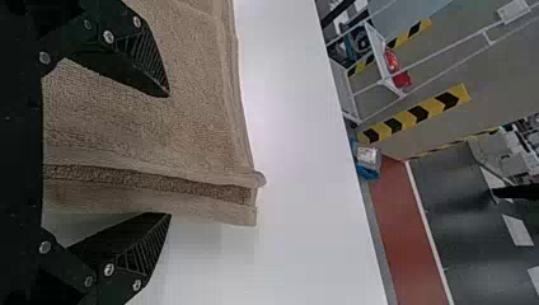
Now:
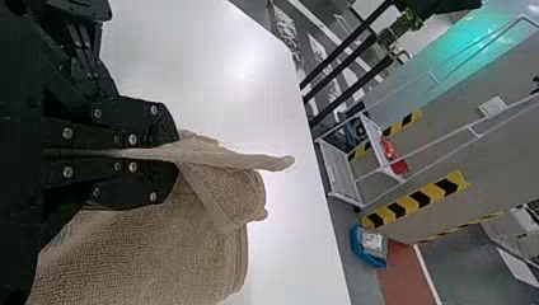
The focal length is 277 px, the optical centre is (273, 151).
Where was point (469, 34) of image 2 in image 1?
out of view
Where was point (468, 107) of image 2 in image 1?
[486, 11]
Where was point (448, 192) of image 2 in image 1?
[447, 106]
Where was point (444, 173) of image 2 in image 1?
[446, 86]
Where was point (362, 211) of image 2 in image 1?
[359, 127]
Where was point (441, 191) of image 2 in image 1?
[441, 105]
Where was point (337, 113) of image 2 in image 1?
[338, 25]
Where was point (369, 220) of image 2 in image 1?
[365, 135]
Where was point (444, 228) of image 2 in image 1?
[436, 144]
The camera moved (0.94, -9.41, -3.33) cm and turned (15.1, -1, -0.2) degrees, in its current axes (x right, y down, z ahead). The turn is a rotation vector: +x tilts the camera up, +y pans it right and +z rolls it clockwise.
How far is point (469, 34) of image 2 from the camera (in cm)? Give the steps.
In image 1: out of view, so can't triangulate
Estimated depth ≈ 212.1 cm
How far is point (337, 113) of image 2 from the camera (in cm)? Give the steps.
In image 1: (338, 25)
Lens distortion: small
Corrected for the turn = (338, 25) rotated by (-15.1, 1, 0.2) degrees = (338, 105)
Shift in y = 105 − 113 = -8 px, too small to triangulate
Estimated depth ≈ 297.0 cm
